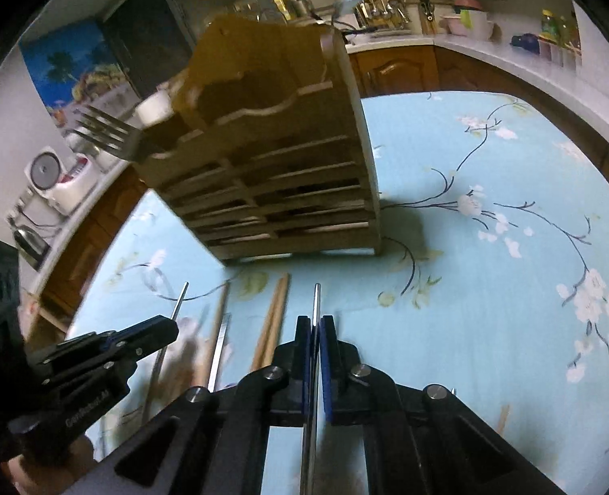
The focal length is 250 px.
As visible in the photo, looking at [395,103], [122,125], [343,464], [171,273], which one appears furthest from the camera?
[395,103]

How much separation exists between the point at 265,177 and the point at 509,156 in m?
0.243

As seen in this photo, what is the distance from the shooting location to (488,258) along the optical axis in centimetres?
13.1

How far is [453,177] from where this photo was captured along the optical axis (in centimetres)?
18.8

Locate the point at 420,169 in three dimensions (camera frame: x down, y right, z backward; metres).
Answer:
(-0.074, 0.108, -0.208)

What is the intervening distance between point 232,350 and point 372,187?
0.139m

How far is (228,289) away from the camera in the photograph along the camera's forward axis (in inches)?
7.67

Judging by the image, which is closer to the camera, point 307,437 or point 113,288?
point 307,437

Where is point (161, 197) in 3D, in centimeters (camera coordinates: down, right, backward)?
(-3.8, -10.6, -16.0)

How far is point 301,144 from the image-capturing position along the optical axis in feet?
0.376

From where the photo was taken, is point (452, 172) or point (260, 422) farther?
point (452, 172)

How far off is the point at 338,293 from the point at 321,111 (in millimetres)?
109

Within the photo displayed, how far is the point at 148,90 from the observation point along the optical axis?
1.537 m

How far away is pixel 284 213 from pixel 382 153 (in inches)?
5.97

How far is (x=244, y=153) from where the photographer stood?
0.403 ft

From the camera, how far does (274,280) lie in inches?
7.27

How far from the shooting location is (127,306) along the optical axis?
0.236 m

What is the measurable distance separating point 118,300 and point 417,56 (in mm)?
1251

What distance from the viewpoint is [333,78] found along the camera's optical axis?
85 millimetres

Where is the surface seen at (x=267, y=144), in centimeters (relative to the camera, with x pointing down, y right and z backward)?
(-5.1, -1.8, -11.7)

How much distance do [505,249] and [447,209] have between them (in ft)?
0.187

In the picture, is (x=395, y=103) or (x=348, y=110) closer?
(x=348, y=110)

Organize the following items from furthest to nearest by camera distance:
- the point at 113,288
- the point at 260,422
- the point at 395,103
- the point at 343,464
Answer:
the point at 395,103 → the point at 113,288 → the point at 343,464 → the point at 260,422
